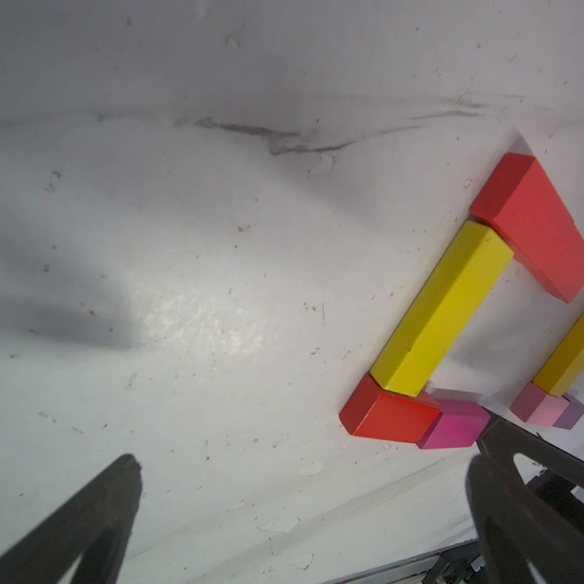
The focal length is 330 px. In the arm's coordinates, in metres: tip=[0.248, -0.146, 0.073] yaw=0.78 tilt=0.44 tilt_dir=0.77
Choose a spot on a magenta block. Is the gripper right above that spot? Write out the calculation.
Magenta block: at (462, 420)
Where the gripper would land: (251, 354)
Error right in the image ≈ 0.136 m
Error up in the image ≈ -0.088 m
Image right, in the arm's axes = (cos(yaw), sin(yaw)) = (cos(0.78), sin(0.78)) = (0.711, 0.703)
Image up, in the arm's axes = (-sin(yaw), cos(yaw)) = (-0.703, 0.711)
Move = error right * image right + error up * image up = 0.136 * (0.711, 0.703) + (-0.088) * (-0.703, 0.711) = (0.159, 0.033) m
Goal = tip + move = (0.248, -0.146) + (0.159, 0.033) = (0.407, -0.113) m
Distance to move = sqrt(0.159^2 + 0.033^2) = 0.162 m
Lined up (within 0.02 m)? 0.162 >= 0.02, so no
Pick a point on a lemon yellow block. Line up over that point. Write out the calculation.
Lemon yellow block: at (475, 260)
Where the gripper would land: (251, 354)
Error right in the image ≈ 0.107 m
Error up in the image ≈ 0.028 m
Image right, in the arm's axes = (cos(yaw), sin(yaw)) = (cos(0.78), sin(0.78)) = (0.711, 0.703)
Image up, in the arm's axes = (-sin(yaw), cos(yaw)) = (-0.703, 0.711)
Move = error right * image right + error up * image up = 0.107 * (0.711, 0.703) + 0.028 * (-0.703, 0.711) = (0.056, 0.095) m
Goal = tip + move = (0.248, -0.146) + (0.056, 0.095) = (0.304, -0.051) m
Distance to move = sqrt(0.056^2 + 0.095^2) = 0.110 m
Already lined up (within 0.02 m)? 0.110 >= 0.02, so no
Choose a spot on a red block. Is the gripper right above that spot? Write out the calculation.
Red block: at (517, 203)
Where the gripper would land: (251, 354)
Error right in the image ≈ 0.124 m
Error up in the image ≈ 0.052 m
Image right, in the arm's axes = (cos(yaw), sin(yaw)) = (cos(0.78), sin(0.78)) = (0.711, 0.703)
Image up, in the arm's axes = (-sin(yaw), cos(yaw)) = (-0.703, 0.711)
Move = error right * image right + error up * image up = 0.124 * (0.711, 0.703) + 0.052 * (-0.703, 0.711) = (0.052, 0.124) m
Goal = tip + move = (0.248, -0.146) + (0.052, 0.124) = (0.300, -0.022) m
Distance to move = sqrt(0.052^2 + 0.124^2) = 0.134 m
Lined up (within 0.02 m)? 0.134 >= 0.02, so no
